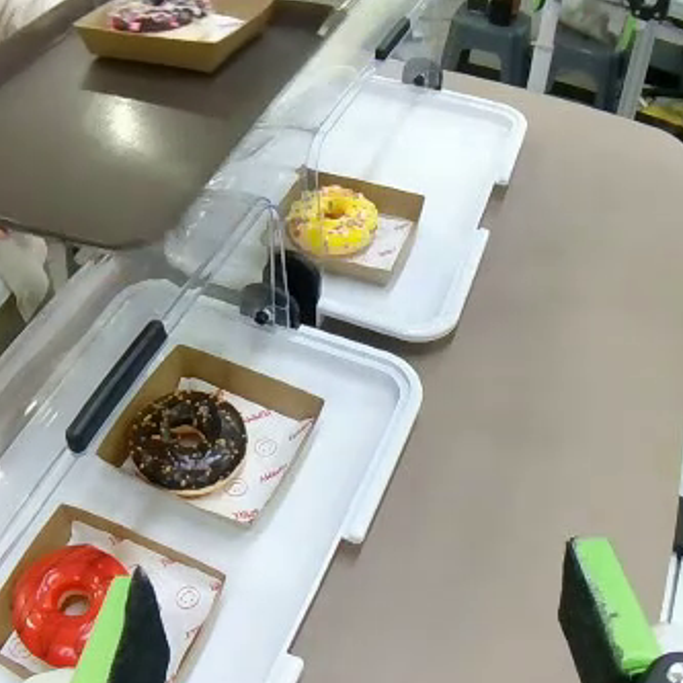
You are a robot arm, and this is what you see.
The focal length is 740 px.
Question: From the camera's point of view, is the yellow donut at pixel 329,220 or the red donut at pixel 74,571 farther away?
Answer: The yellow donut.

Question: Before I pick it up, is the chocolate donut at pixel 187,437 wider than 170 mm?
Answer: No.

